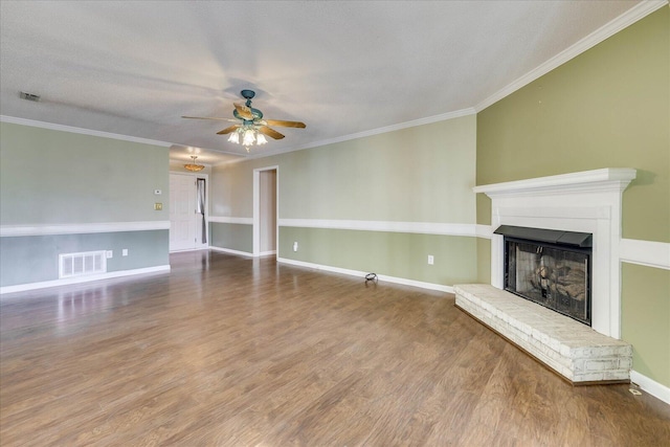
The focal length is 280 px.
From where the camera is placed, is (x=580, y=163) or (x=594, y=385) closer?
(x=594, y=385)

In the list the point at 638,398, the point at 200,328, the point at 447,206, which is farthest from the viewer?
the point at 447,206

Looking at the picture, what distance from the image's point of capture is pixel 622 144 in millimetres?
1994

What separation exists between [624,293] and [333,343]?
2201mm

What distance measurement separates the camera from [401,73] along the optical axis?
106 inches

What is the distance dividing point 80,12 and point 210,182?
6.43 metres

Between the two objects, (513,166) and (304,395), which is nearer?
(304,395)

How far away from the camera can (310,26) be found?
78.3 inches

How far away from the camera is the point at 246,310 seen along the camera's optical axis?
10.8 feet

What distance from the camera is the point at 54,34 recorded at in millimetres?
2064

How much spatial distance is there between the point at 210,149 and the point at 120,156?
156cm

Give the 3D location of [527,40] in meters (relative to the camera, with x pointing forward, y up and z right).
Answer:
(2.18, 1.43, 1.50)

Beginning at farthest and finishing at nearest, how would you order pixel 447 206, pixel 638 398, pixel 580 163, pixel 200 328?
pixel 447 206, pixel 200 328, pixel 580 163, pixel 638 398

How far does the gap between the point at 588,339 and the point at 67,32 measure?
4.38 m

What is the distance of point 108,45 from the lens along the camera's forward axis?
2.21m

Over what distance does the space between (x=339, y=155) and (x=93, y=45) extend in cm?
352

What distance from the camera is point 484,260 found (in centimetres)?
355

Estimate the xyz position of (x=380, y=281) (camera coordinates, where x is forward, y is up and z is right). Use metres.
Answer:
(4.55, -0.94, 0.74)

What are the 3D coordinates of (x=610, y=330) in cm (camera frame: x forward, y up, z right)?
(205, -78, 202)

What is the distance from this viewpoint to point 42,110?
3.65 metres

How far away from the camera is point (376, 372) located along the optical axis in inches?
80.9

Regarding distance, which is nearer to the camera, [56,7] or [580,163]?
[56,7]

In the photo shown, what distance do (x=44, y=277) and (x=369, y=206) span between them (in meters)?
5.15
